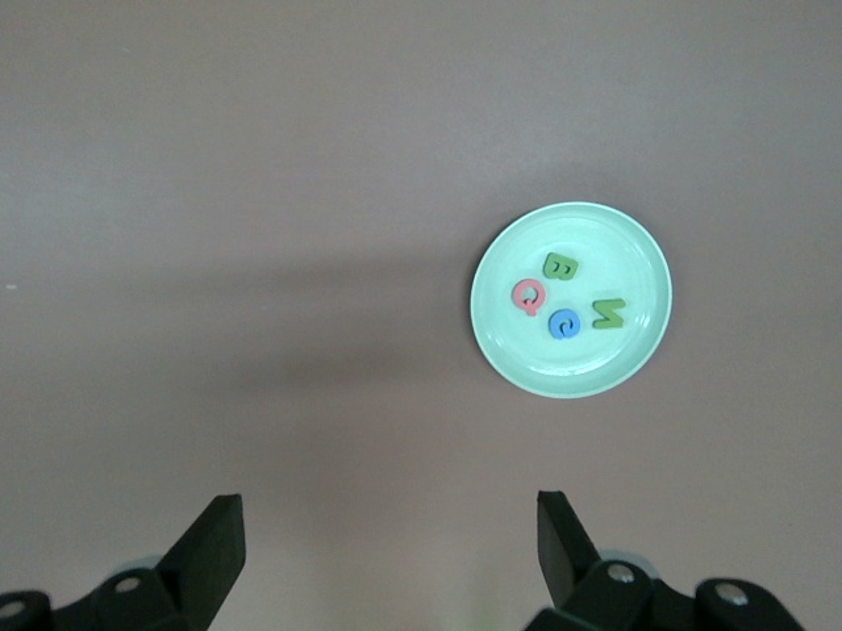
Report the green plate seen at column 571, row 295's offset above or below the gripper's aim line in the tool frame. 1.6 in up.
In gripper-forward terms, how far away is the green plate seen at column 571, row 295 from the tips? 14.2 in.
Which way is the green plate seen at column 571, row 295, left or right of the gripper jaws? Right.
